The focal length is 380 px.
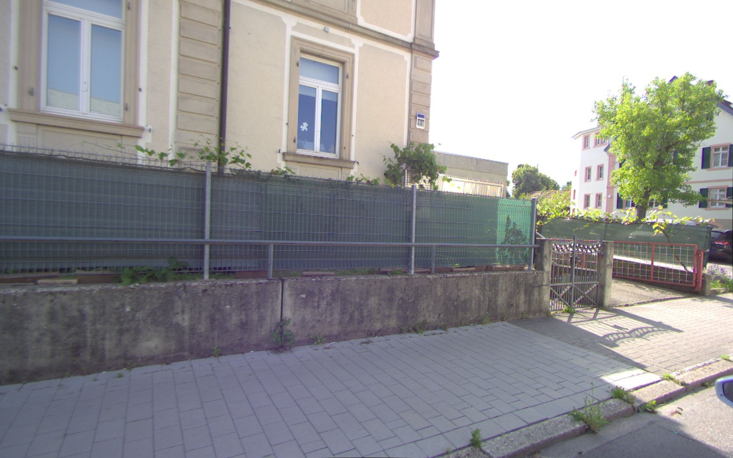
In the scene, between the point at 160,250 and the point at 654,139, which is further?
the point at 654,139

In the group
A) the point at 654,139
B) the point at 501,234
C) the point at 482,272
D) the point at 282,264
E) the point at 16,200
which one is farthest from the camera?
the point at 654,139

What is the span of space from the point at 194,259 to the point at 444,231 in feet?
10.7

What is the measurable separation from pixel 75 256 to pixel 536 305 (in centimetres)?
603

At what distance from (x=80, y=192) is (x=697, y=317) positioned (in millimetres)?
8814

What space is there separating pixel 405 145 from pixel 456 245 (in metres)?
3.40

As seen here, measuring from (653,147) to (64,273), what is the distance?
2898 cm

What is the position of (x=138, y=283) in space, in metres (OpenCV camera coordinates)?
(-2.03, 0.44, 3.29)

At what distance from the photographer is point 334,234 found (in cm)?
448

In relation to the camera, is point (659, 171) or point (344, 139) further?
point (659, 171)

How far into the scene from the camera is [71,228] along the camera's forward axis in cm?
325

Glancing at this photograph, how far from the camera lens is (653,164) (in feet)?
86.1

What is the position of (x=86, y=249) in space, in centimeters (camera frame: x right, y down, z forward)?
(-250, 15, 333)

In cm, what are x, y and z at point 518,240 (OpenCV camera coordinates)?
(232, 13, 587)

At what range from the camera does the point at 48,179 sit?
3.17 m

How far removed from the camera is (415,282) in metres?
4.86

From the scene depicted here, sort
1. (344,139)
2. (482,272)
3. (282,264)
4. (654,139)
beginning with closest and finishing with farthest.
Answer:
(282,264) < (482,272) < (344,139) < (654,139)

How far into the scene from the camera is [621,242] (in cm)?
1077

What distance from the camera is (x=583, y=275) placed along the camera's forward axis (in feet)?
23.8

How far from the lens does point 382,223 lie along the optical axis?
4.83m

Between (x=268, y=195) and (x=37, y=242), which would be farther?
(x=268, y=195)

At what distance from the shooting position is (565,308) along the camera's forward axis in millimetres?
6357

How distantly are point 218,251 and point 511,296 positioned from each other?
4240 millimetres
